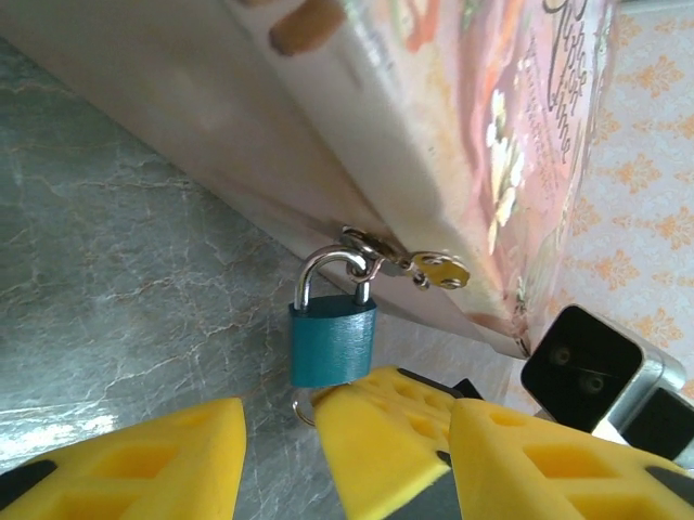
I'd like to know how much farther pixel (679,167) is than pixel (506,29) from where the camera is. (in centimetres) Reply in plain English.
The gap is 50.1 centimetres.
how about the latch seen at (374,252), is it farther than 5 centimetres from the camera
Yes.
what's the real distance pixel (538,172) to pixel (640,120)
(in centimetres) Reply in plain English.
Estimated: 64.3 centimetres.
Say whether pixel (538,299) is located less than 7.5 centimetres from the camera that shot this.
No.
